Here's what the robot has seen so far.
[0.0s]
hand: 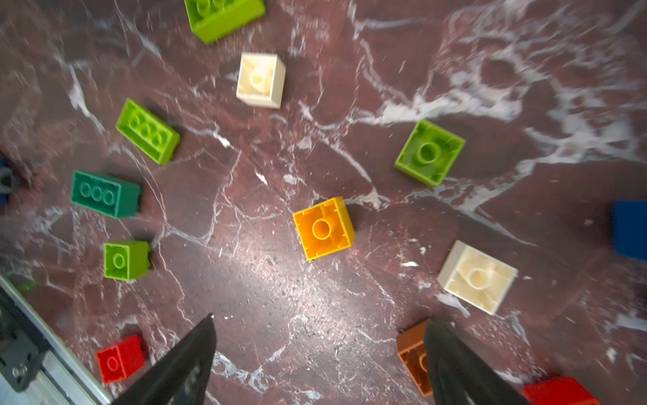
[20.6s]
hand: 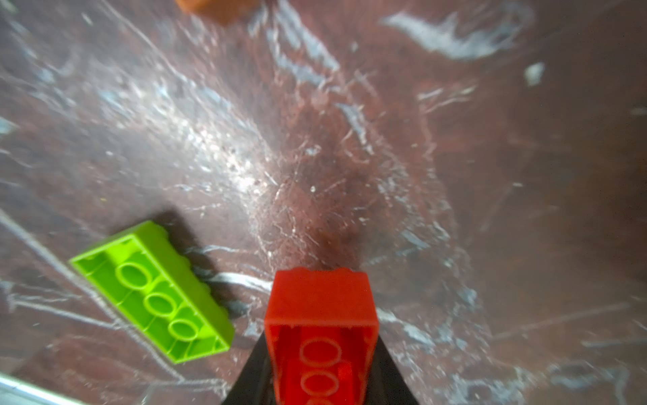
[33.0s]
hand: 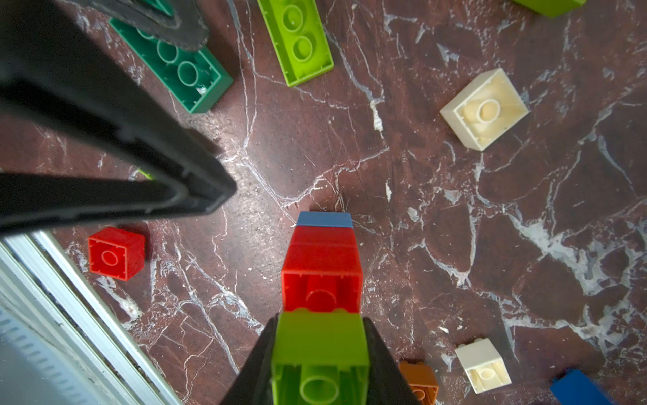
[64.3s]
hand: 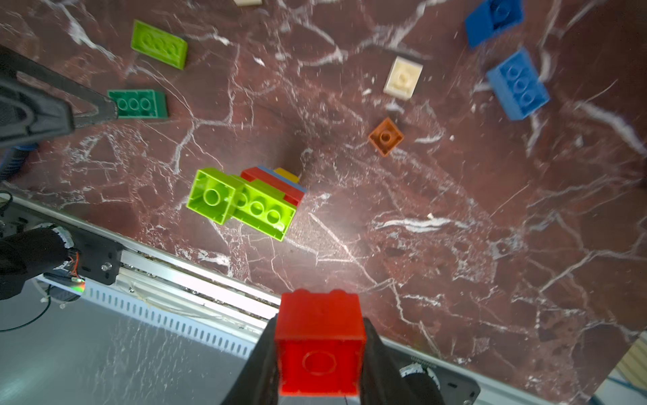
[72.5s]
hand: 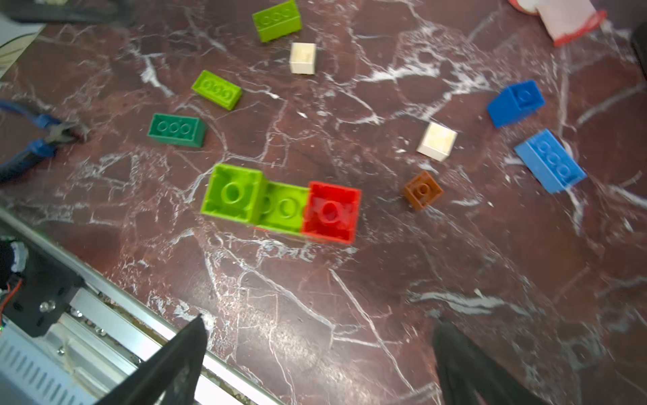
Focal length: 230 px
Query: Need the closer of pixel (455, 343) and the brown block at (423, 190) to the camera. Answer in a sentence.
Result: That's pixel (455, 343).
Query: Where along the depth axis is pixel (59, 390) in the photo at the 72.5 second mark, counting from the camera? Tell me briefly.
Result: About 25.3 cm.
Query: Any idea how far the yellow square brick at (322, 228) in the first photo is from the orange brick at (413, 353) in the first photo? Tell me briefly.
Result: Best guess: 10.6 cm.
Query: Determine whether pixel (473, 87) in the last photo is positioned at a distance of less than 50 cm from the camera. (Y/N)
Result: Y
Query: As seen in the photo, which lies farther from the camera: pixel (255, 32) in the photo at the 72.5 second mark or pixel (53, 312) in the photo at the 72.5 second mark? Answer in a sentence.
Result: That's pixel (255, 32) in the photo at the 72.5 second mark.
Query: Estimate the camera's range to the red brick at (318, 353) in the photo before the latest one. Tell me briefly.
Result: Maybe 7.9 cm.
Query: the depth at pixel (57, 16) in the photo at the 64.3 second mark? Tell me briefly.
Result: 30.1 cm or so.
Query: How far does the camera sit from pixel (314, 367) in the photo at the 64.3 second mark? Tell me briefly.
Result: About 8.2 cm from the camera.
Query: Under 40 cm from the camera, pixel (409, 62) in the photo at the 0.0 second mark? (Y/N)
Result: Y
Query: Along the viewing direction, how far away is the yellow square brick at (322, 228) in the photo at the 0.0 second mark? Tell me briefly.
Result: Around 15.8 cm.
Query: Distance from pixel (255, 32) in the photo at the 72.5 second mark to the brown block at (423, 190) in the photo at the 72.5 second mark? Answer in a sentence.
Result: They're about 33.4 cm apart.
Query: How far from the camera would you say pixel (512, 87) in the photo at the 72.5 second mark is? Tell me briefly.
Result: Roughly 27.0 cm.
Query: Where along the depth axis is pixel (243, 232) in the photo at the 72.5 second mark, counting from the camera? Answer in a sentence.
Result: That's 28.9 cm.
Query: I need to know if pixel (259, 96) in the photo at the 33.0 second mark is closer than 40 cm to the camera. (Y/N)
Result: Y
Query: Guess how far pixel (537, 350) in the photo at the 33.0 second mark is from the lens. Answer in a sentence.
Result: Its depth is about 21.9 cm.
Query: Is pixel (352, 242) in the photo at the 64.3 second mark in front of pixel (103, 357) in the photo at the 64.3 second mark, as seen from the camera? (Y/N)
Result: Y
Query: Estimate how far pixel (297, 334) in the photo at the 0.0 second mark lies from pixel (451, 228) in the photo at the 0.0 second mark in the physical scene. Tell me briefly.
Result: Around 15.4 cm.
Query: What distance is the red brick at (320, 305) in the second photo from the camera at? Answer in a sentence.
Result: The depth is 6.7 cm.
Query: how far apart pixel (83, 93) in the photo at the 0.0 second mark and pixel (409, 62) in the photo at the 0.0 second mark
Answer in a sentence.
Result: That's roughly 34.9 cm.
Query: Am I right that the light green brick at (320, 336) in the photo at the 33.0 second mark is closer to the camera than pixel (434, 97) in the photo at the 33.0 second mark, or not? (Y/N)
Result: Y
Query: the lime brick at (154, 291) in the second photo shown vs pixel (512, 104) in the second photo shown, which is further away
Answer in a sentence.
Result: The lime brick at (154, 291) in the second photo shown lies farther out.
